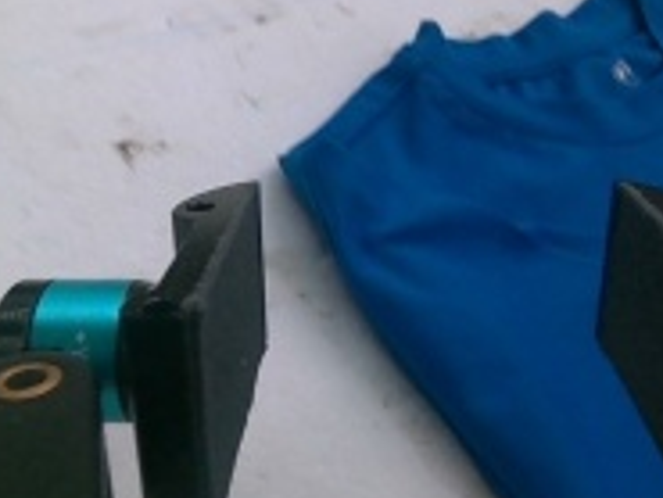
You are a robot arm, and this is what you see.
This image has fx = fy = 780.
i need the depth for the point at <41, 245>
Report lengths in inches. 7.0 inches
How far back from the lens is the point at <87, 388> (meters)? 0.069 meters
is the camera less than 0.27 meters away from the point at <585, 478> yes
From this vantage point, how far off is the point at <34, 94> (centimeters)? 20.7 centimeters
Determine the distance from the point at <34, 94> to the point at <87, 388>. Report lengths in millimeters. 158 millimeters
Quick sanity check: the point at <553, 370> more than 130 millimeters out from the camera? yes
